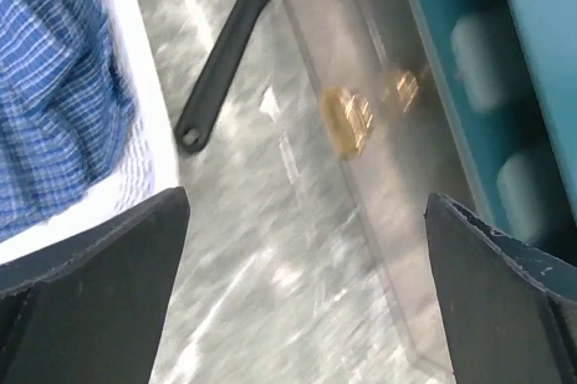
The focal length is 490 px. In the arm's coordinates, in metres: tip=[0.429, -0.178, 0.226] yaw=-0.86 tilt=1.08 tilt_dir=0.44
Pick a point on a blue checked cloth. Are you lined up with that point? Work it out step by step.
Blue checked cloth: pixel (16, 55)
Where the gripper would land, going straight down: (180, 206)
Gap right in the image ~ -0.098 m
Gap up in the image ~ 0.074 m
Image right, in the arm's axes = (cos(yaw), sin(yaw)) = (cos(-0.86), sin(-0.86)) = (0.652, -0.758)
Image up, in the arm's axes = (-sin(yaw), cos(yaw)) = (0.758, 0.652)
Move = gap right * image right + gap up * image up = -0.098 * (0.652, -0.758) + 0.074 * (0.758, 0.652) = (-0.008, 0.123) m
Goal = tip + move = (0.429, -0.178) + (-0.008, 0.123) = (0.421, -0.055) m
Distance to move = sqrt((-0.008)**2 + 0.123**2) = 0.123 m
Lined up (within 0.02 m)? 0.123 >= 0.02, so no
